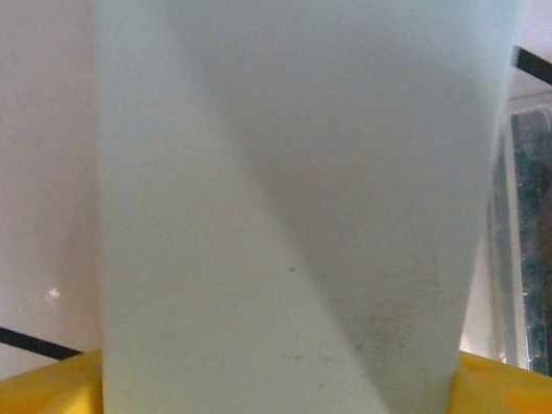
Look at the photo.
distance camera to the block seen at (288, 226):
68 mm
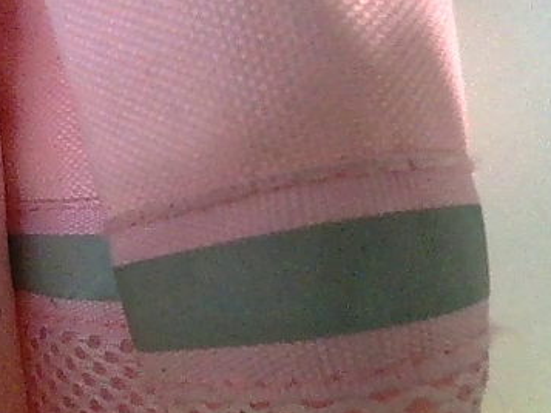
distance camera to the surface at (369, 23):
64 mm
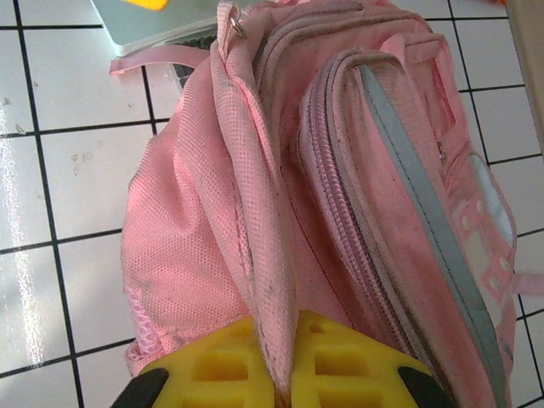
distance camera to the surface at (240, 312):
89 mm
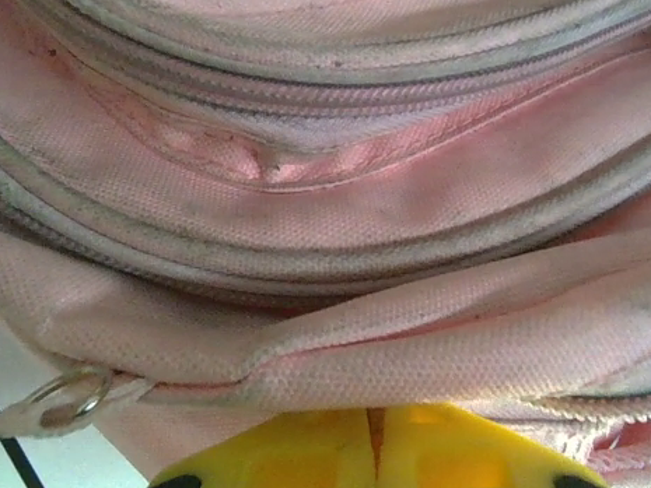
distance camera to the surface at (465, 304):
85 mm
